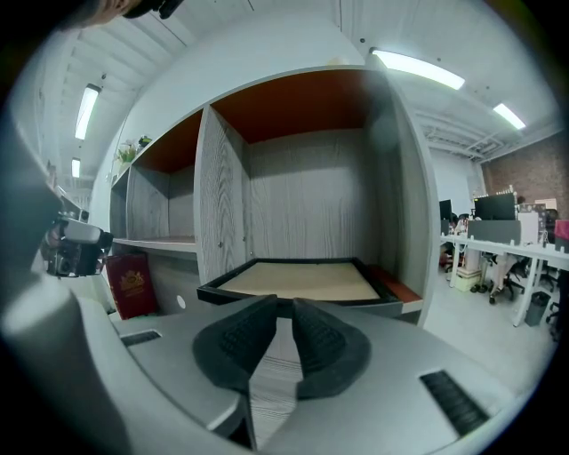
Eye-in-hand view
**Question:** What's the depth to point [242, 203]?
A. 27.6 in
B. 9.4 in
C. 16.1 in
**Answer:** B

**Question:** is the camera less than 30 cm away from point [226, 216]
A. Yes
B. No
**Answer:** A

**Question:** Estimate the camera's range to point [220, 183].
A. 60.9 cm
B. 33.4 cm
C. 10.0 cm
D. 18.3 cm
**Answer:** D

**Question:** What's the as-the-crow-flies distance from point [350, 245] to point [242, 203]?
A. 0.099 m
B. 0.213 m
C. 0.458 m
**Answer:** B

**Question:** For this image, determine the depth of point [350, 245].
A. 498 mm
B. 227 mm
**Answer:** B

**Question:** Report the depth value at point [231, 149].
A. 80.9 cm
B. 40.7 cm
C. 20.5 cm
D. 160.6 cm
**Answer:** C

